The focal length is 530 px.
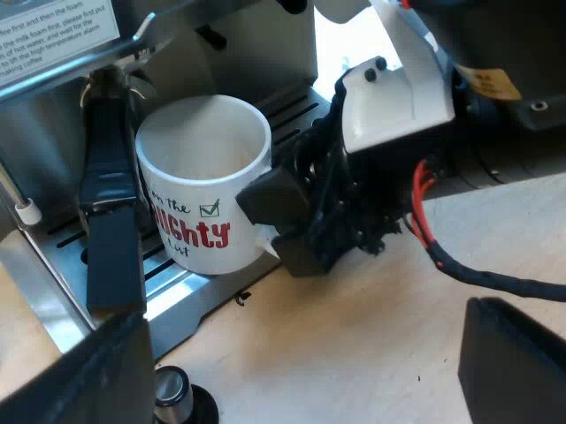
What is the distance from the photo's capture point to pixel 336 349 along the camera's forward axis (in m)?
0.402

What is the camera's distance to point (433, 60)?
207 millimetres

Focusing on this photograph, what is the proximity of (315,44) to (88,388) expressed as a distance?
1.496 ft

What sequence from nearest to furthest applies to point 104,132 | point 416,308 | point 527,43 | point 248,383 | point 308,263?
point 527,43, point 308,263, point 104,132, point 248,383, point 416,308

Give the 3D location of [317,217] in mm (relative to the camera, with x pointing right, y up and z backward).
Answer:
(11, 3, -217)

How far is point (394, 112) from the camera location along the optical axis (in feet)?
0.727

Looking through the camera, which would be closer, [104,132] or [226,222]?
[104,132]

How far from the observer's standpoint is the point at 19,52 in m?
0.208

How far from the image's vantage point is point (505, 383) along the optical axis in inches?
3.92

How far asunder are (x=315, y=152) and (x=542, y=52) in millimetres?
114

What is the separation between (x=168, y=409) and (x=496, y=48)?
0.815 feet

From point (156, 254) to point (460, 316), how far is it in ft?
0.780

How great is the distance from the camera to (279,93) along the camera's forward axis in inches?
19.47

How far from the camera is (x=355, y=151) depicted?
0.231 m

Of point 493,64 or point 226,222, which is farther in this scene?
point 226,222

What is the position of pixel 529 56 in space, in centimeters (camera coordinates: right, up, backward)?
(7.4, 5.2, -16.7)

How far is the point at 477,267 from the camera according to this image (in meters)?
0.453

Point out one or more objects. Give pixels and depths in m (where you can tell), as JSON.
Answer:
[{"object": "black knob", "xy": [174, 395], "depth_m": 0.306}, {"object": "white mug", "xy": [205, 177]}]
